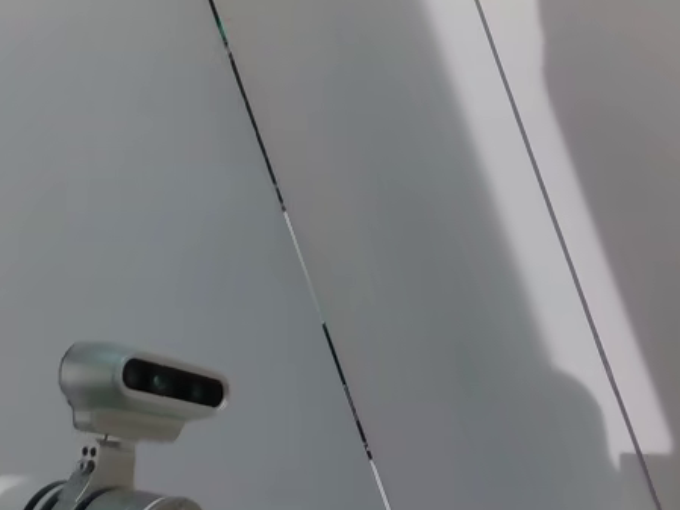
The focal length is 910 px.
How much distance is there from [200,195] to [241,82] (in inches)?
5.87

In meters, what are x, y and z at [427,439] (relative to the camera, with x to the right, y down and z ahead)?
(0.092, 0.195, 0.957)

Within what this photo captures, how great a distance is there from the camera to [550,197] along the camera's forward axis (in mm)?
728

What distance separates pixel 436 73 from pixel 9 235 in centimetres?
46.6

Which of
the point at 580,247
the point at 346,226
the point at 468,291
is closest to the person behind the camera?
the point at 580,247

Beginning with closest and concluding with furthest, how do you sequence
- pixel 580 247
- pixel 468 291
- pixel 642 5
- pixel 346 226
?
pixel 642 5 → pixel 580 247 → pixel 468 291 → pixel 346 226

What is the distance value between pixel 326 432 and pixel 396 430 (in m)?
0.093

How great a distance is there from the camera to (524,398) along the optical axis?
2.669 ft

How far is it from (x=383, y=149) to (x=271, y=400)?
1.069 ft

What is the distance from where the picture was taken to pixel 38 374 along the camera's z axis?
94.1cm

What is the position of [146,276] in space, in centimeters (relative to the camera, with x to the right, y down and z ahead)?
(-21.0, 2.3, 100.3)

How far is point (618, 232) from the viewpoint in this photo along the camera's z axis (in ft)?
2.226

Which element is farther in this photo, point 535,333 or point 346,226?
point 346,226

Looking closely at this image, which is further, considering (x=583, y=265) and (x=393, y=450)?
(x=393, y=450)

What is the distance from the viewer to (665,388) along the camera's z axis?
2.220 ft

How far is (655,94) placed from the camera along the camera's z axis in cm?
62.5

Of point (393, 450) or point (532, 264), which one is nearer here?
point (532, 264)

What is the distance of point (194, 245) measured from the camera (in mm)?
1030

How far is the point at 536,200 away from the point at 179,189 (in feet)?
1.471

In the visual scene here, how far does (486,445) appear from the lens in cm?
87.5

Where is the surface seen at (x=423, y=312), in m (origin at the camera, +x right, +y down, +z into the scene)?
(0.083, 0.057, 0.909)

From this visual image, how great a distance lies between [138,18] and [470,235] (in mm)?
478

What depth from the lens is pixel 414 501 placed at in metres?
1.011
